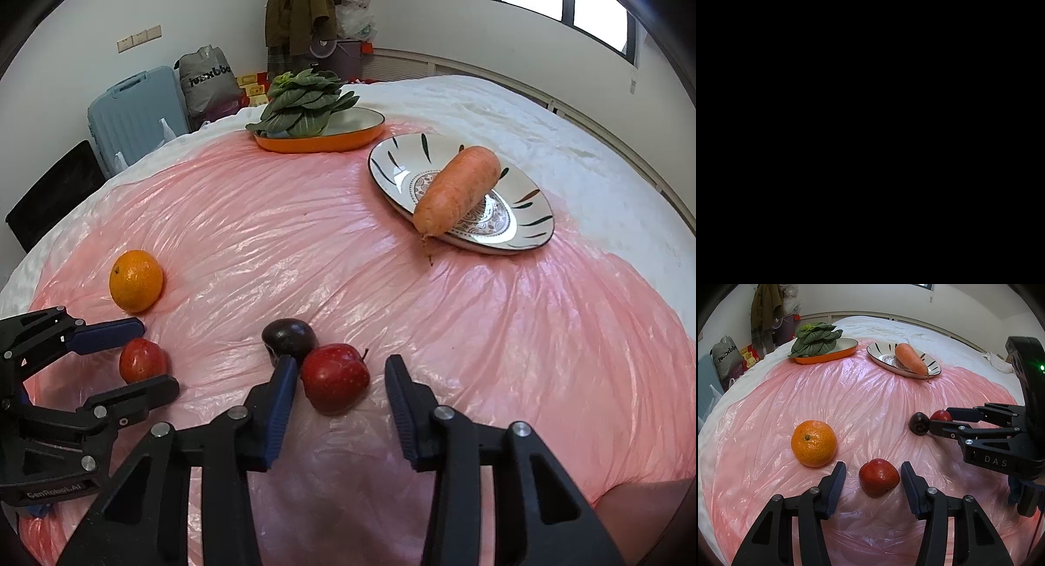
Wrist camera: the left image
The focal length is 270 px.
To grasp the red apple at x=336, y=376, the gripper must open about 1 inch.
From the lens, the red apple at x=336, y=376 is about 4 inches away.
The Euclidean distance from the red apple at x=336, y=376 to the red fruit at x=143, y=361 measures 4 inches.
The camera sees the plum at x=288, y=337 at a depth of 5 inches.
